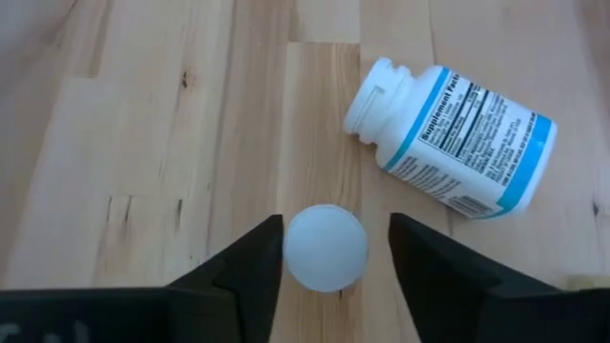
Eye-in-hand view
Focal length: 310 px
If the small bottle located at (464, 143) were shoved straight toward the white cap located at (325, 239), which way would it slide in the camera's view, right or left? left
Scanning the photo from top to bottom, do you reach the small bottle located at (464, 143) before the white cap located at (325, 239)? yes
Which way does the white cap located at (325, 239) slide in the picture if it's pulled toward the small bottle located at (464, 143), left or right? right
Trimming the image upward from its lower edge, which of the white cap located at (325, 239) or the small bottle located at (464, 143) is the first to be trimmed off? the white cap
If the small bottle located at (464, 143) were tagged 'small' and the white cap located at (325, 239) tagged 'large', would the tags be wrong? yes
